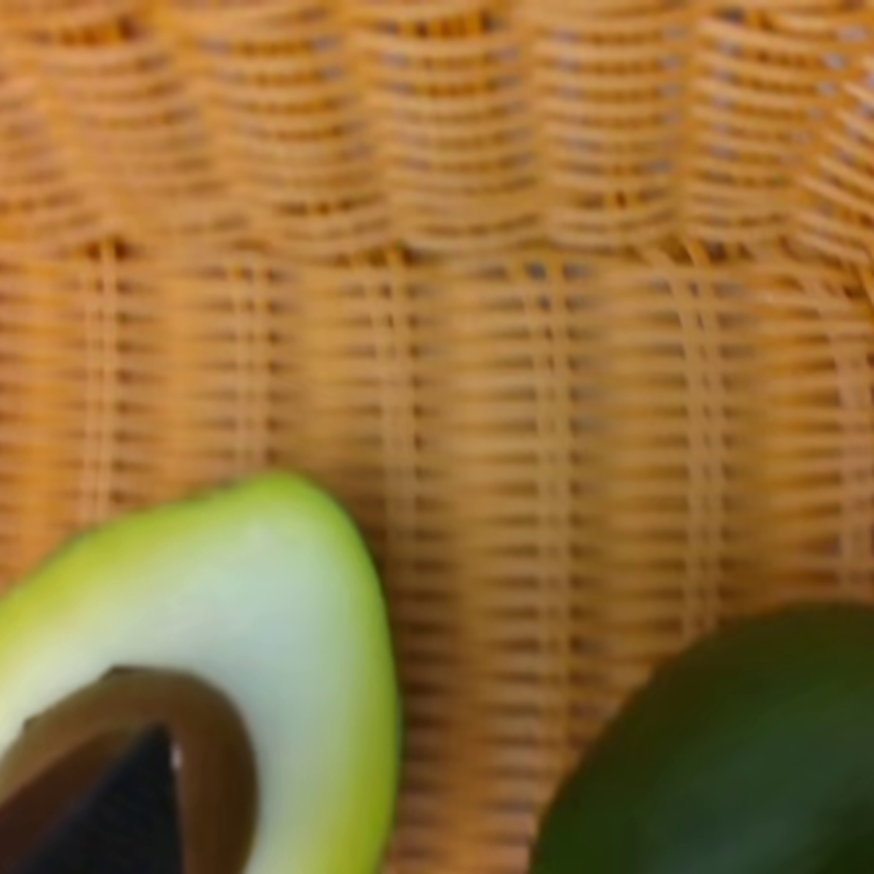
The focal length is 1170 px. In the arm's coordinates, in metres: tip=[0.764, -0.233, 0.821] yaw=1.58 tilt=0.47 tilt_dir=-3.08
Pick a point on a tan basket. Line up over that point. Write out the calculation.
Tan basket: pixel (667, 317)
Going straight down, the gripper lands at: (556, 685)
Error right in the picture ≈ 0.021 m
Error up in the picture ≈ 0.067 m
Picture right, in the arm's axes = (cos(yaw), sin(yaw)) = (cos(1.58), sin(1.58)) = (-0.009, 1.000)
Picture up, in the arm's axes = (-sin(yaw), cos(yaw)) = (-1.000, -0.009)
Move = error right * picture right + error up * picture up = 0.021 * (-0.009, 1.000) + 0.067 * (-1.000, -0.009) = (-0.067, 0.020) m
New position = tip + move = (0.764, -0.233) + (-0.067, 0.020) = (0.697, -0.213) m
Distance to move = sqrt((-0.067)^2 + 0.020^2) = 0.070 m
Already lined up (within 0.02 m)? 0.070 >= 0.02, so no
